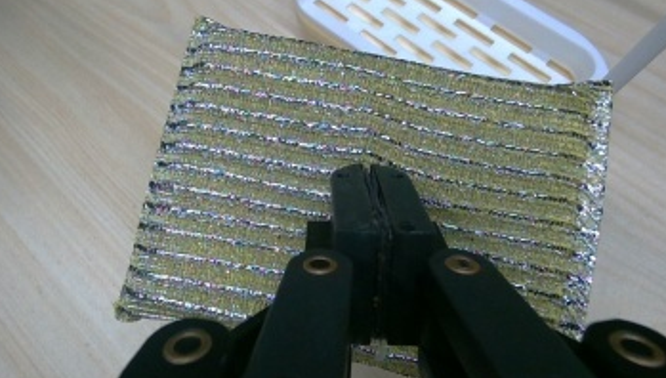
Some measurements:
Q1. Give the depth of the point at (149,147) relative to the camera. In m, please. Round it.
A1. 0.21

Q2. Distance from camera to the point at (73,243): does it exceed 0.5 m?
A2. No

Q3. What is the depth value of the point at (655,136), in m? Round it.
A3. 0.19

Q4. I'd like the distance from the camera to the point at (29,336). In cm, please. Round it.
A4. 18

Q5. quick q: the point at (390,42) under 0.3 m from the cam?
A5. Yes

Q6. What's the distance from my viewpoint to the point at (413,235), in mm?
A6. 77

